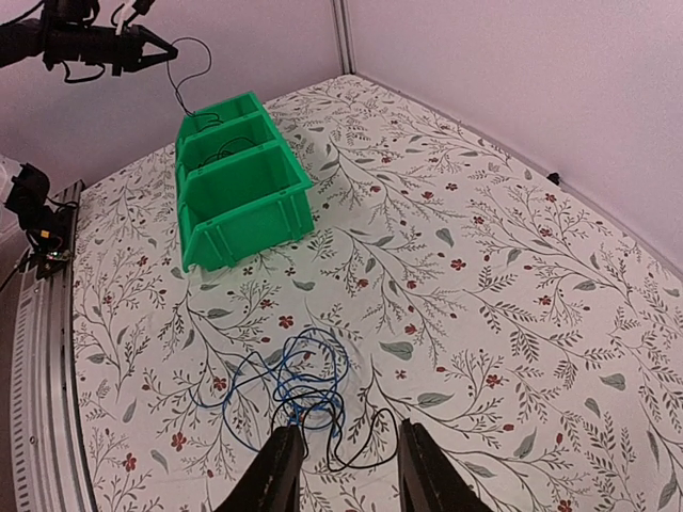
The snarl seen at (304, 387) lies at a distance from the spot at pixel (527, 177) of about 16.7 inches.
Looking through the camera, the snarl seen at (304, 387) is about 12.7 inches away.
The estimated depth of the spot at pixel (38, 241) from the camera is 19.6 inches.
